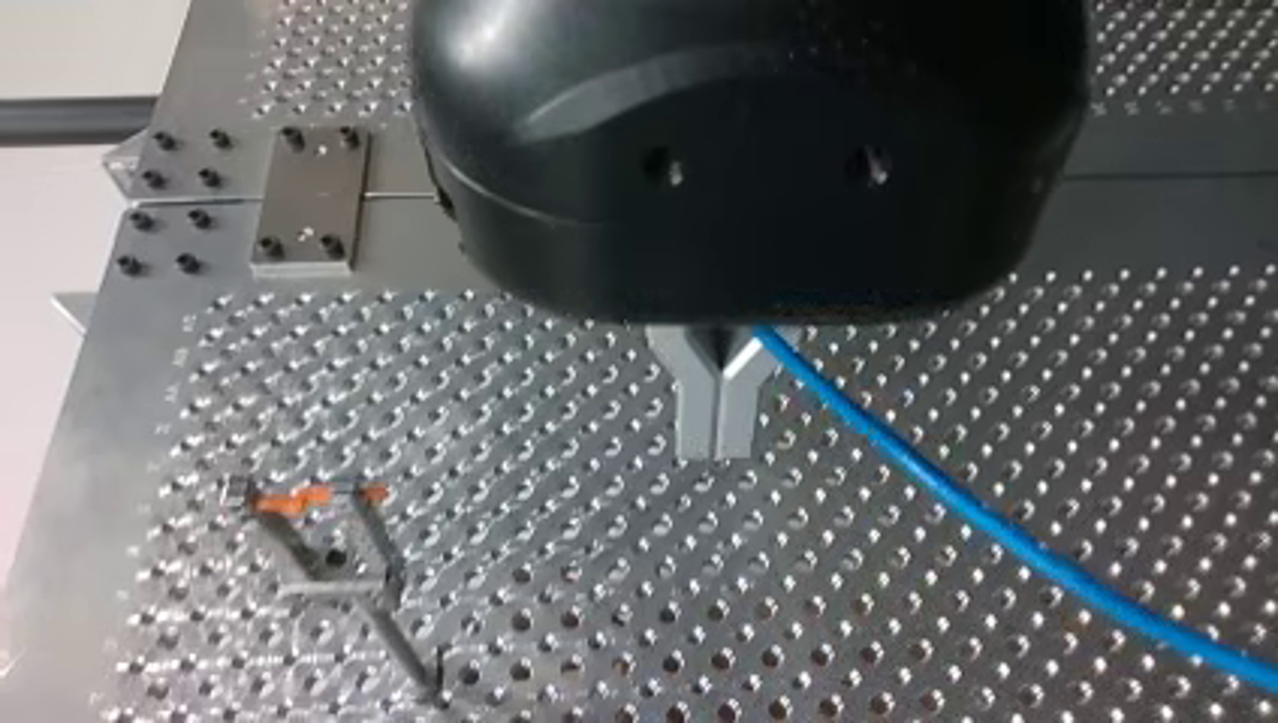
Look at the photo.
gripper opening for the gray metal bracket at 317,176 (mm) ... 51
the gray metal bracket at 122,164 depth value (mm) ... 530
